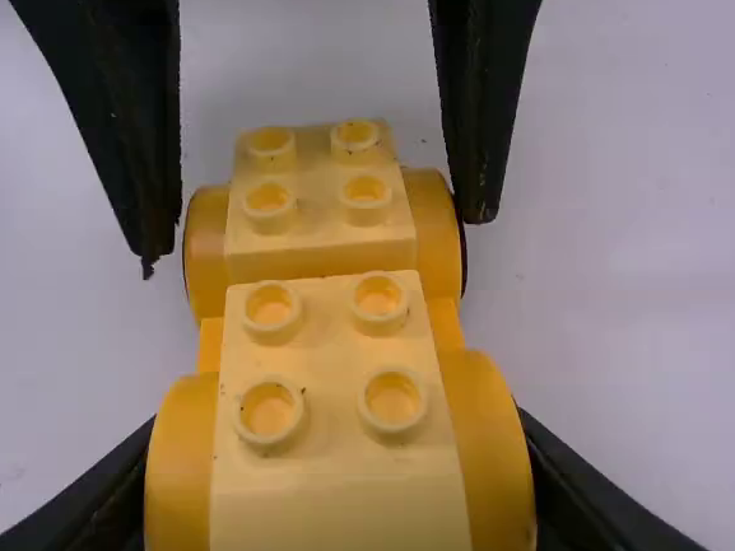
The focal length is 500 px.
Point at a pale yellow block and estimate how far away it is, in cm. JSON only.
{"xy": [335, 488], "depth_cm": 6.5}
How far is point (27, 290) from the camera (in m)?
0.133
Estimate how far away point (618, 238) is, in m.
0.135
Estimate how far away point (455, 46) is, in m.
0.108
